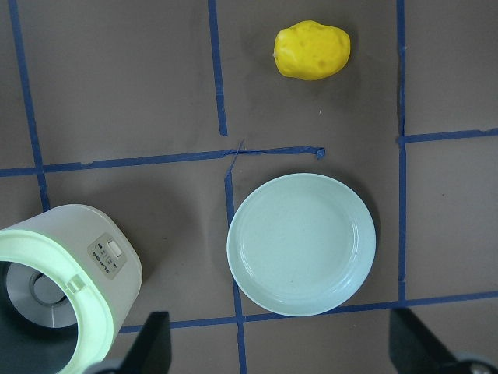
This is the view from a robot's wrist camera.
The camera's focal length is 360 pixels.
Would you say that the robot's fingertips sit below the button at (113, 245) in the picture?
yes
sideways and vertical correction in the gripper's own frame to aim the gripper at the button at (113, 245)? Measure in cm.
left by 17.2, down by 3.3
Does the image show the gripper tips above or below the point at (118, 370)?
above
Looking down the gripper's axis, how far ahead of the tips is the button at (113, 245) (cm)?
25.5
